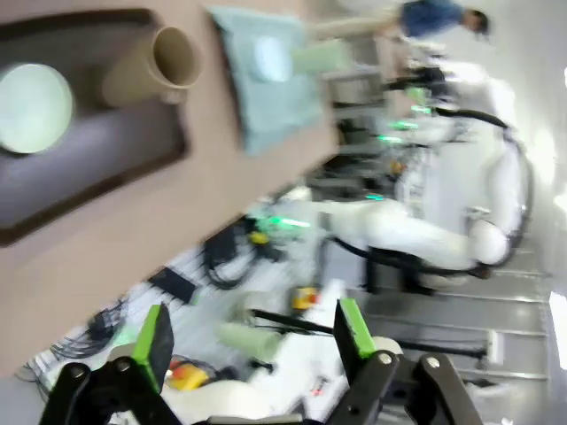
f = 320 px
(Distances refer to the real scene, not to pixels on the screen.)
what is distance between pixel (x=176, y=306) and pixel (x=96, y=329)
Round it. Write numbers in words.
Twenty-three centimetres

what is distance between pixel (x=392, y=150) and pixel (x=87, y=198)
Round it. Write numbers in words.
Two hundred thirty-seven centimetres

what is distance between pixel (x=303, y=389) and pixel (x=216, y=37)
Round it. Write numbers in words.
One hundred twenty centimetres

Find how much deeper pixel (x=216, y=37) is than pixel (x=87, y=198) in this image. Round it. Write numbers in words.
Twenty-two centimetres

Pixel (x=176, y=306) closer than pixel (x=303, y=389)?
Yes

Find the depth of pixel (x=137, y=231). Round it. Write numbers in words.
Fifty centimetres

